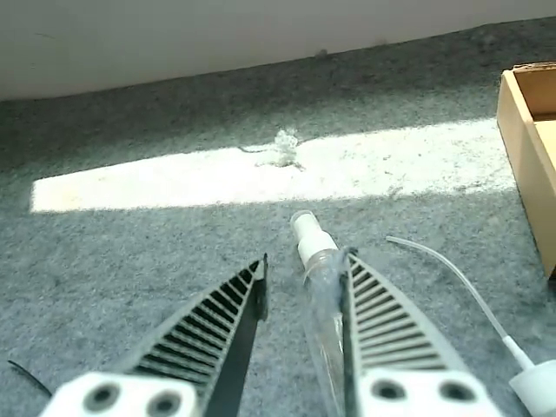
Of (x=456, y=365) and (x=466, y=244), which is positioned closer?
(x=456, y=365)

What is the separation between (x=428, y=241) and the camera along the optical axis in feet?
0.81

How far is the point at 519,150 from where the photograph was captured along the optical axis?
25.2 cm

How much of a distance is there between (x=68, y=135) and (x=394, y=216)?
0.36 meters

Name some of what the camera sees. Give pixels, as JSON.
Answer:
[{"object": "already capped bottle", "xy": [320, 295]}]

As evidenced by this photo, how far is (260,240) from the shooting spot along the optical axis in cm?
27.5

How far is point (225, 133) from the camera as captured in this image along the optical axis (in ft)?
1.23

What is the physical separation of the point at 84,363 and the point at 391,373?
0.22 m

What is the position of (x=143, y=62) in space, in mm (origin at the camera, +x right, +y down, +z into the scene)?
(-157, -171, 463)

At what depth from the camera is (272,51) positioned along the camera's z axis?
44.0 centimetres

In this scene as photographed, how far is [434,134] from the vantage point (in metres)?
0.31

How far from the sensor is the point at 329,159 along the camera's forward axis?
31.7 cm

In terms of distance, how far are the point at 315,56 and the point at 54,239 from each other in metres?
0.32

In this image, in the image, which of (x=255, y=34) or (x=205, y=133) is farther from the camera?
(x=255, y=34)

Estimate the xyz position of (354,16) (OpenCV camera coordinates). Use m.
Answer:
(0.079, -0.197, 0.406)

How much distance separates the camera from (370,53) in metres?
0.42

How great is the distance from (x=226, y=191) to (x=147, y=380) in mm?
245

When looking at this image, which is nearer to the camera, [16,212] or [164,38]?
[16,212]
